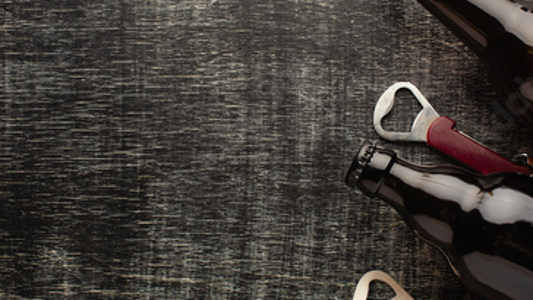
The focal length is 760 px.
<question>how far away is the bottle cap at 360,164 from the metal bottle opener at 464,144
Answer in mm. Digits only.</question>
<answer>81</answer>
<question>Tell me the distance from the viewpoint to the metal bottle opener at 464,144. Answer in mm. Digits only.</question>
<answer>491</answer>
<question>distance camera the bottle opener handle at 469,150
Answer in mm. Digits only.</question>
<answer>490</answer>
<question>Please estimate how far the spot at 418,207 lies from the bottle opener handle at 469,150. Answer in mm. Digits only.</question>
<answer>63</answer>
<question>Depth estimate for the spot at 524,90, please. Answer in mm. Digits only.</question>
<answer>469</answer>
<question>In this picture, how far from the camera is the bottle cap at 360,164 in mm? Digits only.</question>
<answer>455</answer>
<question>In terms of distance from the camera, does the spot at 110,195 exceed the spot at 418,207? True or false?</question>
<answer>true</answer>
